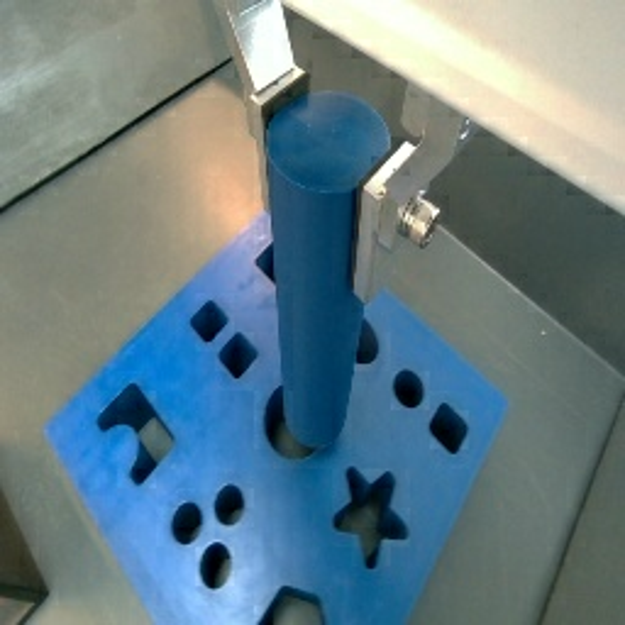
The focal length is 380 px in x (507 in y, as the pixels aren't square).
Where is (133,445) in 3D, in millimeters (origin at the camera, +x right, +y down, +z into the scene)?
(-111, 64, 243)

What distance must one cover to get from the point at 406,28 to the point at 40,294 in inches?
14.85

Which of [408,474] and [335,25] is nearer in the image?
[335,25]

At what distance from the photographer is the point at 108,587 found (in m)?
0.252

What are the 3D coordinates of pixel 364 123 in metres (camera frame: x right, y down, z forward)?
(0.019, -0.045, 0.120)

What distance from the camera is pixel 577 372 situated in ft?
1.084

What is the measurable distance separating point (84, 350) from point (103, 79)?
0.810 feet

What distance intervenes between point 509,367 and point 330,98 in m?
0.280

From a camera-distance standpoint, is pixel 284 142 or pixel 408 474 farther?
pixel 408 474

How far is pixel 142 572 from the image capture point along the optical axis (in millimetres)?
213

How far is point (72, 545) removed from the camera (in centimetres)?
26.1

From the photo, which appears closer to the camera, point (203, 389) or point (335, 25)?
point (335, 25)

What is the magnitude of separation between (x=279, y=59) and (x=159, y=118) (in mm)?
390

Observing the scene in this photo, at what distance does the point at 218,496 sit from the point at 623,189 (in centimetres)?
22.5

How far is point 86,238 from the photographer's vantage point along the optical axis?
37.5cm

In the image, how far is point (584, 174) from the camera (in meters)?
0.068

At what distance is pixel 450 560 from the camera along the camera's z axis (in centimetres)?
26.5

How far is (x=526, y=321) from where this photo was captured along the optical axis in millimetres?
351

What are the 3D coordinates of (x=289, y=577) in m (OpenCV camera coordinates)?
(-0.009, 0.113, 0.214)

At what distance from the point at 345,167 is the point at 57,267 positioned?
0.351 m

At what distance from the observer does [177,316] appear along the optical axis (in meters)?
0.285

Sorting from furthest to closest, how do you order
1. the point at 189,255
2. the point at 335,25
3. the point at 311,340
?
the point at 189,255
the point at 311,340
the point at 335,25

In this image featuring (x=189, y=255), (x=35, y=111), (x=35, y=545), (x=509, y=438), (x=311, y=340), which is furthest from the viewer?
(x=35, y=111)
